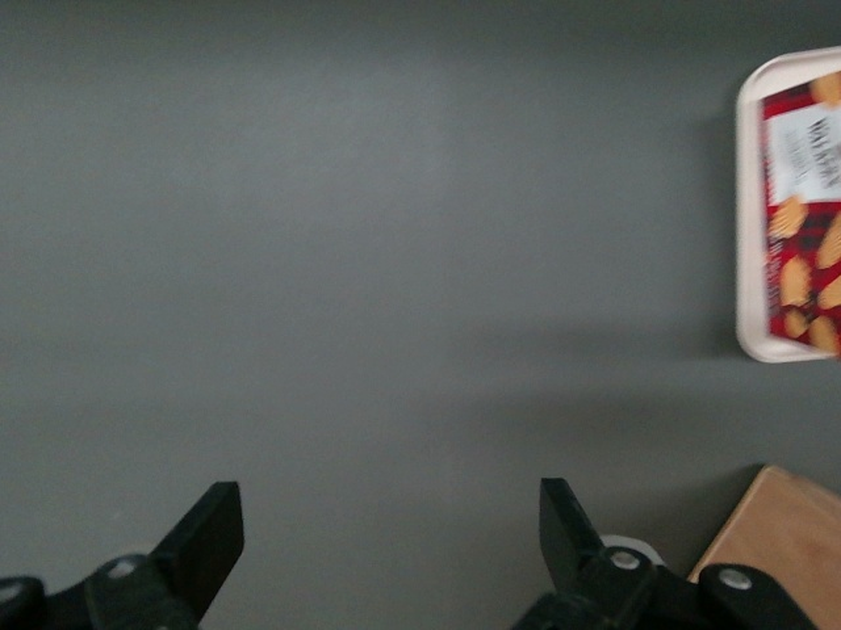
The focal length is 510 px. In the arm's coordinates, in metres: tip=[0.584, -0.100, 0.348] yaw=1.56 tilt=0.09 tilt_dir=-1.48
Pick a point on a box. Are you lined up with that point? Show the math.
Box: at (804, 223)
Spot straight below the gripper: (441, 313)
Error right in the picture ≈ 0.309 m
Error up in the picture ≈ 0.084 m
Picture right, in the arm's axes = (cos(yaw), sin(yaw)) = (cos(1.56), sin(1.56)) = (0.011, 1.000)
Picture up, in the arm's axes = (-sin(yaw), cos(yaw)) = (-1.000, 0.011)
Move = error right × picture right + error up × picture up = 0.309 × (0.011, 1.000) + 0.084 × (-1.000, 0.011) = (-0.081, 0.310) m
New position = tip + move = (0.584, -0.100) + (-0.081, 0.310) = (0.503, 0.210) m
Distance to move = √((-0.081)² + 0.310²) = 0.320 m
Lined up (within 0.02 m)? 0.320 ≥ 0.02, so no
